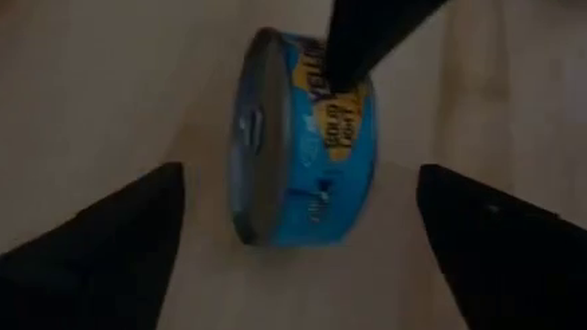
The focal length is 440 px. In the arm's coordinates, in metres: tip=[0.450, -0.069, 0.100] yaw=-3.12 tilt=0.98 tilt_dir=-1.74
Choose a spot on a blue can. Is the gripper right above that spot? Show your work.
Blue can: pixel (302, 142)
Going straight down, the gripper lands at: (262, 242)
Gap right in the picture ≈ 0.002 m
Gap up in the picture ≈ 0.019 m
Picture right, in the arm's axes = (cos(yaw), sin(yaw)) = (cos(-3.12), sin(-3.12)) = (-1.000, -0.022)
Picture up, in the arm's axes = (-sin(yaw), cos(yaw)) = (0.022, -1.000)
Move = gap right × picture right + gap up × picture up = 0.002 × (-1.000, -0.022) + 0.019 × (0.022, -1.000) = (-0.002, -0.019) m
Target = tip + move = (0.450, -0.069) + (-0.002, -0.019) = (0.448, -0.088) m
Distance to move = √((-0.002)² + (-0.019)²) = 0.019 m
Lined up (within 0.02 m)? 0.019 < 0.02, so yes
